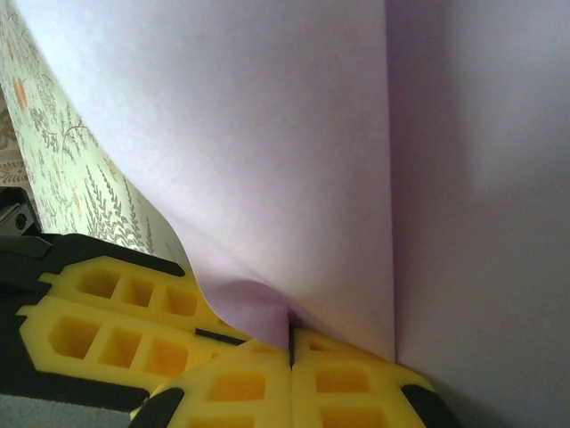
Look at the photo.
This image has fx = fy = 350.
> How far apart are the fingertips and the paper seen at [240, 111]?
0.063 m
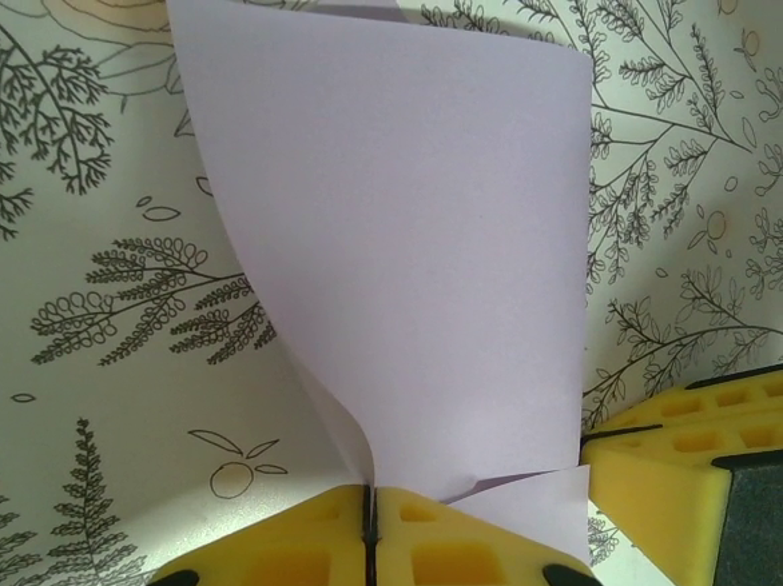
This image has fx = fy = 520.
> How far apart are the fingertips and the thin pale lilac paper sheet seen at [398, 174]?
0.069 m
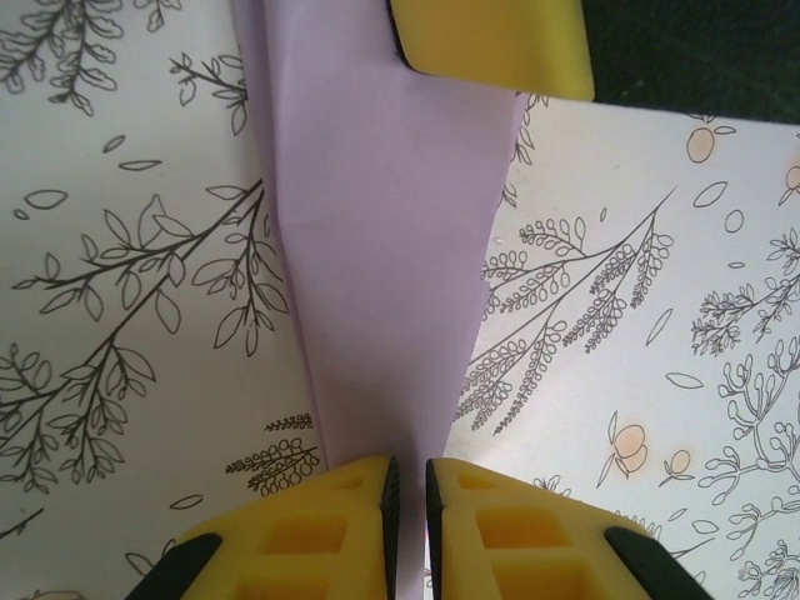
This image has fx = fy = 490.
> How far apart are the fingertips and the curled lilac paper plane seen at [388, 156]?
0.061 m
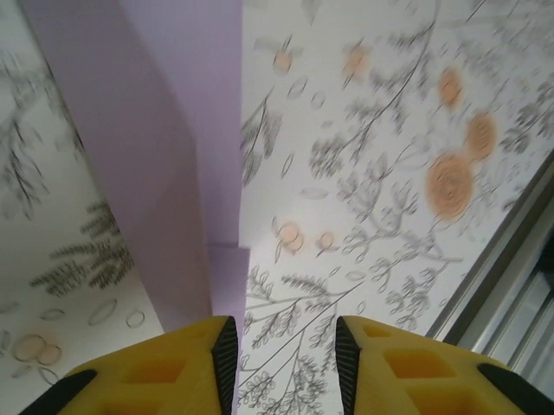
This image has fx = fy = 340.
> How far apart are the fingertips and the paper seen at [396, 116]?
0.129 m
